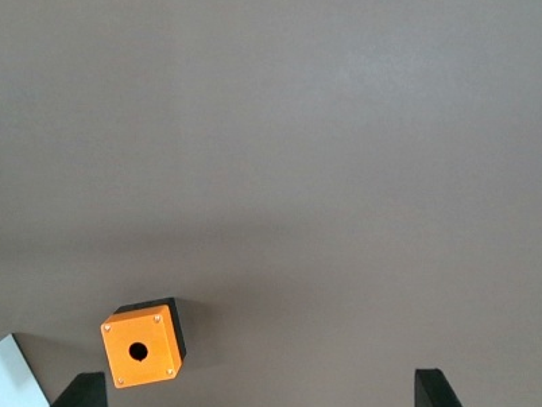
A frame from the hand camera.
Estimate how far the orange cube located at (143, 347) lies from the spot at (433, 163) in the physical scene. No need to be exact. approx 40 centimeters
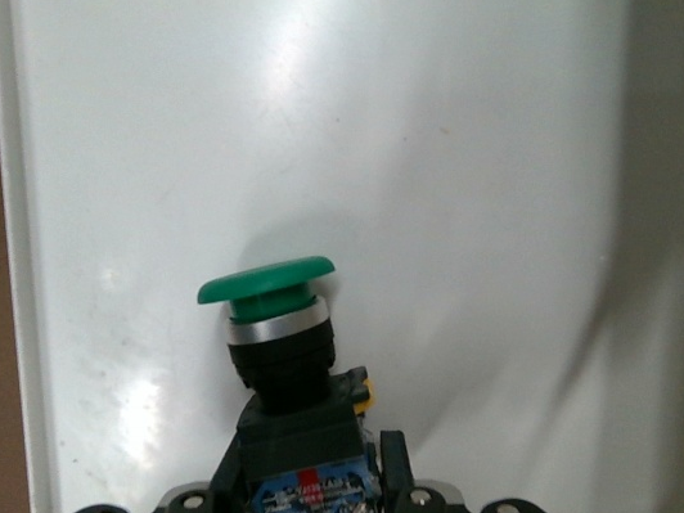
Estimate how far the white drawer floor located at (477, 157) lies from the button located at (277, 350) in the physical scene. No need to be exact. approx 9 centimeters
